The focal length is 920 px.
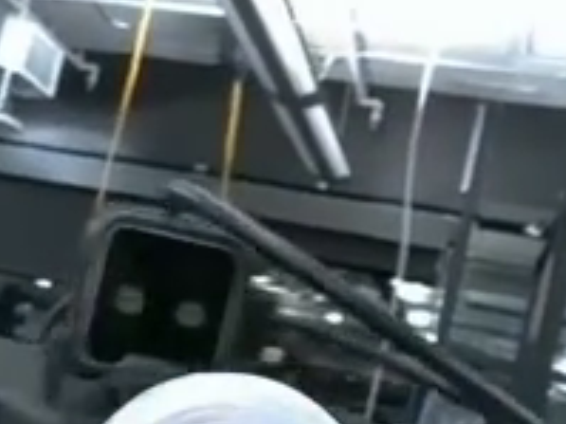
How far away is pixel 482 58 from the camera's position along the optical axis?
14.622ft

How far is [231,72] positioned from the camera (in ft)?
16.555

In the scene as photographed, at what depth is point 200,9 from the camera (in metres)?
4.634

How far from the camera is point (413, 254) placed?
4697 mm

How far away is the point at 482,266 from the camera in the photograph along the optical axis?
4.611m

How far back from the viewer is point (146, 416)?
0.095 metres

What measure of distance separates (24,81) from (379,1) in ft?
6.829

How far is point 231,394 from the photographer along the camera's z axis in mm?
97

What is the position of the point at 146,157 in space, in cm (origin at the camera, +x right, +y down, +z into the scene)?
(-74.9, -29.0, 500.1)

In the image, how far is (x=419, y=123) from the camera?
4.852 metres

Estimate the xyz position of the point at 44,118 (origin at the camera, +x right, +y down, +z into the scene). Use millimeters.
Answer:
(-1350, -531, 5134)

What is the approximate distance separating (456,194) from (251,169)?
1.026m

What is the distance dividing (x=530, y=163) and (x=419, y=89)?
2.123 ft

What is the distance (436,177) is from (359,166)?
0.377 m

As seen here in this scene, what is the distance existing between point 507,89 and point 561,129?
12.86 inches

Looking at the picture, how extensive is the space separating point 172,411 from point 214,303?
18.2 centimetres

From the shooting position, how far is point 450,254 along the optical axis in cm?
465.9

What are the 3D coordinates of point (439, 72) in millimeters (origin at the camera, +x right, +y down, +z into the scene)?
(718, -650, 4671)
